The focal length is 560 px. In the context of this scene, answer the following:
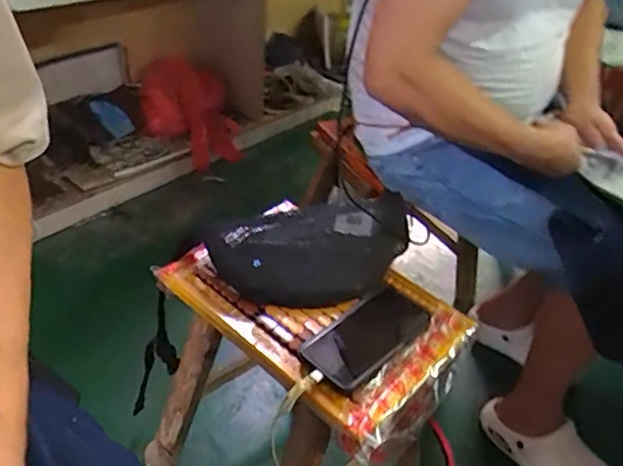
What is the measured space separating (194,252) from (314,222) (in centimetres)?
17.3

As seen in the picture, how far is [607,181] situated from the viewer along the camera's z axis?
0.84m

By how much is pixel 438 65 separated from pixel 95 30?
4.395ft

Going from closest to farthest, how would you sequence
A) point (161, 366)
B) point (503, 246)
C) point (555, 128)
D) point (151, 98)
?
point (555, 128) < point (503, 246) < point (161, 366) < point (151, 98)

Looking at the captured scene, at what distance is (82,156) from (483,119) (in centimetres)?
121.4

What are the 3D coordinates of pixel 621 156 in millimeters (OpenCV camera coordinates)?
(473, -117, 852)

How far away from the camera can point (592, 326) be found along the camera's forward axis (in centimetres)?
89.4

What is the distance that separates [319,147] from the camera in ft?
3.88

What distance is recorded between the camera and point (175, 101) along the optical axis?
1703 millimetres

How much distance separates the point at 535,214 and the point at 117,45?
1.40 metres

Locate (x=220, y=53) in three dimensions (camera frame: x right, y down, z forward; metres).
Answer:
(-0.301, -0.597, 1.857)

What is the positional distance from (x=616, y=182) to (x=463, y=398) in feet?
1.87

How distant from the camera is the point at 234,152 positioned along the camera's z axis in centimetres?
176.4

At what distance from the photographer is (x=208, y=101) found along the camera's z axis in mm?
1772

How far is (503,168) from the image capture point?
837 mm

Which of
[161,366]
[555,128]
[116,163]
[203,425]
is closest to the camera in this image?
[555,128]

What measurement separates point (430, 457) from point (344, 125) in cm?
66.6

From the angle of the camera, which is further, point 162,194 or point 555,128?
point 162,194

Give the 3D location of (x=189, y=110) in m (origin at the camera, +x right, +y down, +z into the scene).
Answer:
(-0.373, -0.376, 1.709)

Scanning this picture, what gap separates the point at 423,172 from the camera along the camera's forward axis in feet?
3.15

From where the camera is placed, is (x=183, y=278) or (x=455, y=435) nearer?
(x=183, y=278)

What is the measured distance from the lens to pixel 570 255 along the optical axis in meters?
0.85

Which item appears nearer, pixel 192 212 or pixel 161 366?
pixel 161 366
